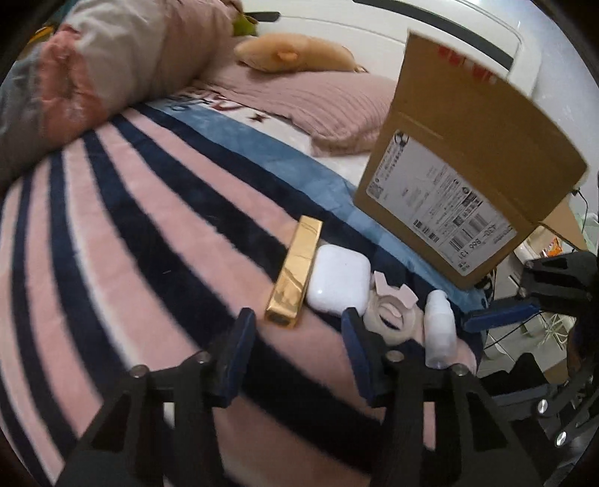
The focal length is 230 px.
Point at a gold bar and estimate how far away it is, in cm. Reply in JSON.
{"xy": [296, 275], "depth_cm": 14.1}
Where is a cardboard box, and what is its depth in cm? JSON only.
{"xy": [464, 175], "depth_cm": 13.1}
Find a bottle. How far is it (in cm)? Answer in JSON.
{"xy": [440, 330], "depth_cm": 13.4}
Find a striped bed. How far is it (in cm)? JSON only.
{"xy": [124, 224], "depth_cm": 14.9}
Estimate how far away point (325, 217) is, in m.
0.21
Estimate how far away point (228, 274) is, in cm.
14.7
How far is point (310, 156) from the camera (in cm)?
27.0
